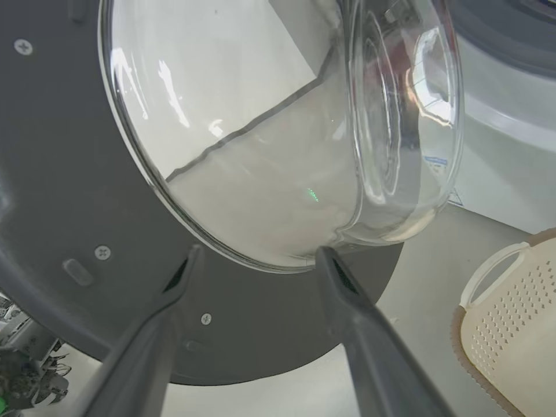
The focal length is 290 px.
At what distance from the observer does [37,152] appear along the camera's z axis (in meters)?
0.12

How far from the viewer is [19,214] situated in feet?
0.39

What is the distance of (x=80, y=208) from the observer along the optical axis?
13.4 cm

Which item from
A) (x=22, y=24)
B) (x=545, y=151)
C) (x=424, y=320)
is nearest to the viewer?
(x=22, y=24)

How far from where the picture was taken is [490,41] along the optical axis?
12.66 inches

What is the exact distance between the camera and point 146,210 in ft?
0.49

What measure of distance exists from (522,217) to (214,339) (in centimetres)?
49.3

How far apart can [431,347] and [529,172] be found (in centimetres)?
30.8

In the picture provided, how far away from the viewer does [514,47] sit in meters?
0.32

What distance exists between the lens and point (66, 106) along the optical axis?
129 millimetres

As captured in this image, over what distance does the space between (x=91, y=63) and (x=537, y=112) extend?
0.42 m

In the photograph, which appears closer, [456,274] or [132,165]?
[132,165]

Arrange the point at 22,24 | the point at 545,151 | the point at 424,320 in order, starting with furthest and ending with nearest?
1. the point at 424,320
2. the point at 545,151
3. the point at 22,24

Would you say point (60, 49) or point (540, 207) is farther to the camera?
point (540, 207)

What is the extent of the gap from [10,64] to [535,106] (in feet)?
1.48

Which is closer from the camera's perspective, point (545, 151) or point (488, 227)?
point (545, 151)

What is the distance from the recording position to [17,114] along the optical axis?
11.6 cm

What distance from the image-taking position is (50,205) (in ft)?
0.41

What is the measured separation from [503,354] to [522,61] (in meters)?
0.38

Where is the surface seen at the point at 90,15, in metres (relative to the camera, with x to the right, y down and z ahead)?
(-0.096, -0.100, 0.134)

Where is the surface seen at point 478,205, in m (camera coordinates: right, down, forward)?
(0.345, -0.005, 0.514)

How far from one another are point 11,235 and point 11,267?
1.5 centimetres

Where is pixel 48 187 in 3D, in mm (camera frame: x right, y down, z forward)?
(-110, -10, 125)
